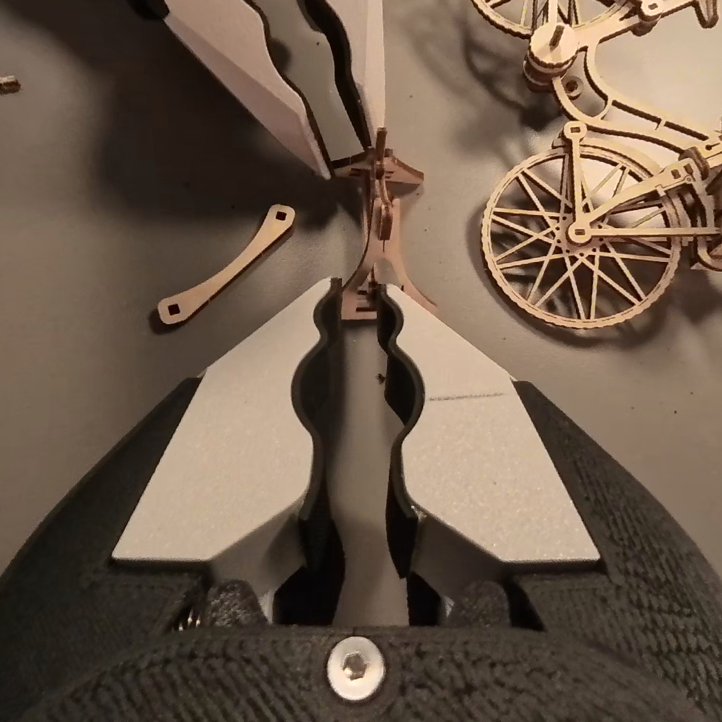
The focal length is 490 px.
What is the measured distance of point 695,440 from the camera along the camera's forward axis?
0.162m

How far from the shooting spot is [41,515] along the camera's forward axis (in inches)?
5.23

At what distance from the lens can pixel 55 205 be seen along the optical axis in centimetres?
15.7

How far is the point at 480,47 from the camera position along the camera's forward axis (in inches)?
7.84

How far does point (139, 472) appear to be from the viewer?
3.07 inches

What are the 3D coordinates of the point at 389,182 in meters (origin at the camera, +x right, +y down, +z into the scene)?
(0.010, -0.066, 0.173)

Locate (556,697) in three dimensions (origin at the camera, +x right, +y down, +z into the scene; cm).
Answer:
(1.9, 3.3, 5.0)

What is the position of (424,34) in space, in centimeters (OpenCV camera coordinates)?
(2.7, -14.0, 19.8)

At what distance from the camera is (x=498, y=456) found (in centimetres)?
8.1

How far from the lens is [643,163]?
0.165 m

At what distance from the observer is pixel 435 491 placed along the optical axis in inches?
2.95

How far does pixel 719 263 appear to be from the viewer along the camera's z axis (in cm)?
16.0
